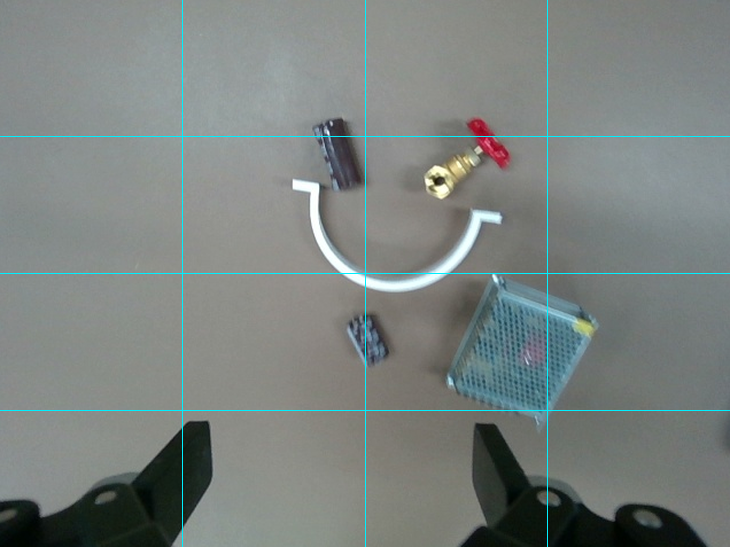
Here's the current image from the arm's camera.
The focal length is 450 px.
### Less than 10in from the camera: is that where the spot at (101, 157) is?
nope

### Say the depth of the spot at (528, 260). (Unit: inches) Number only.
17.5

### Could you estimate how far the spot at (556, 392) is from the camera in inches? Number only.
17.3

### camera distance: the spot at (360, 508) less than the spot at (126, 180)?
nope

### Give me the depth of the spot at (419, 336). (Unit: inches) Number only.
18.7

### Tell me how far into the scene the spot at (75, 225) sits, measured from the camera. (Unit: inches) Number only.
18.2

